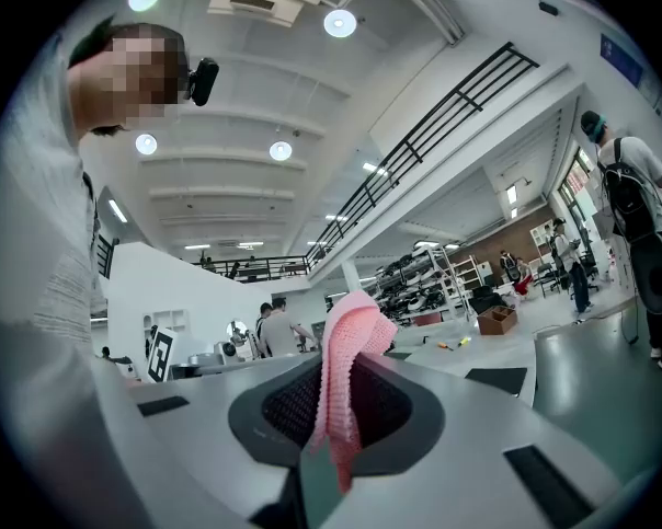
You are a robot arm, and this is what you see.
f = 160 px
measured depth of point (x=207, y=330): 275 centimetres.
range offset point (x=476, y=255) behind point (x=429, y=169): 279 centimetres.
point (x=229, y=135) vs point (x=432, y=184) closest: Point (x=432, y=184).
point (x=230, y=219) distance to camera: 557 centimetres.
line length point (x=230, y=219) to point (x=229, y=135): 298 centimetres.
